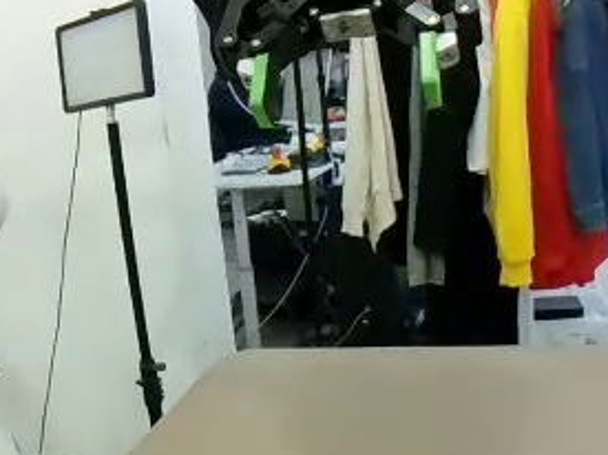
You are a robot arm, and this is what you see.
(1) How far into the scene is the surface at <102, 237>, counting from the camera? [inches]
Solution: 72.2
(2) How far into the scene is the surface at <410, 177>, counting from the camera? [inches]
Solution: 72.8
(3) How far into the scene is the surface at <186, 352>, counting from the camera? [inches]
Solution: 78.0
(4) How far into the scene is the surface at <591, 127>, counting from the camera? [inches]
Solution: 67.4
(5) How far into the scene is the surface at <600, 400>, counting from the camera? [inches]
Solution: 26.8
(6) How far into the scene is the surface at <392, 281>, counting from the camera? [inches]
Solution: 125.3
